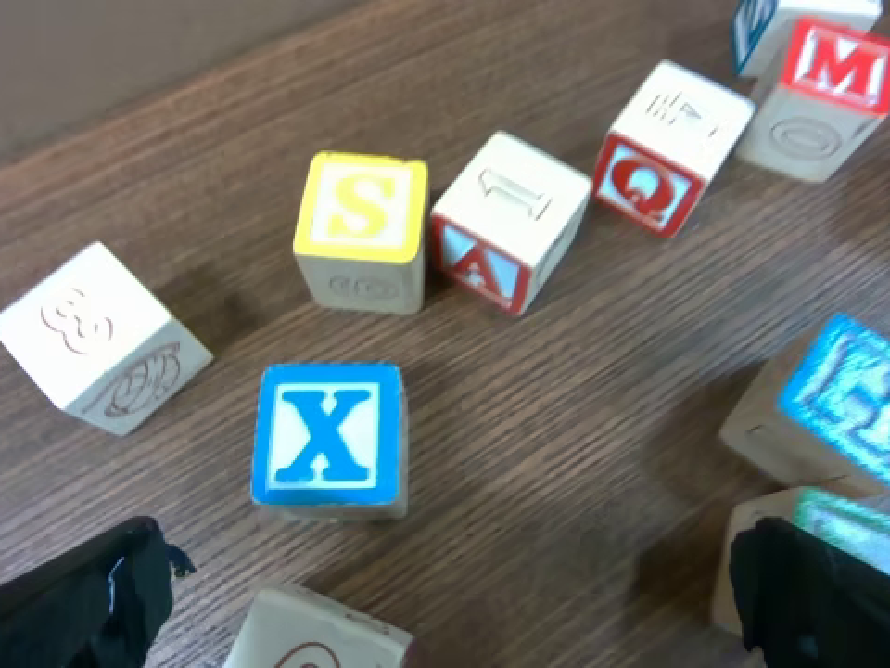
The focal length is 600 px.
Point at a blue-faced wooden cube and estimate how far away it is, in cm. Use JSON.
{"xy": [332, 423], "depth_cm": 12.6}
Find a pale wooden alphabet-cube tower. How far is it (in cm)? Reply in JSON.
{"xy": [88, 333], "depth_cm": 13.5}
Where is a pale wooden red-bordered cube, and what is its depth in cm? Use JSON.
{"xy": [681, 121], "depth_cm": 15.8}
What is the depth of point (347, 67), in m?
0.209
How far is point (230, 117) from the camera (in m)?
0.199
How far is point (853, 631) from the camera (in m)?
0.072
